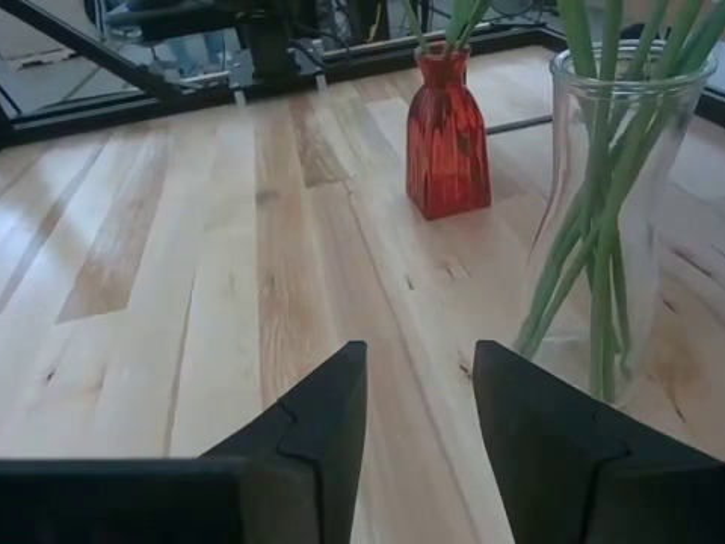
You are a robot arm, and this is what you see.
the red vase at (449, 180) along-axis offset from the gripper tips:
25.4 centimeters
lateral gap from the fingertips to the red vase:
4.2 centimeters to the right
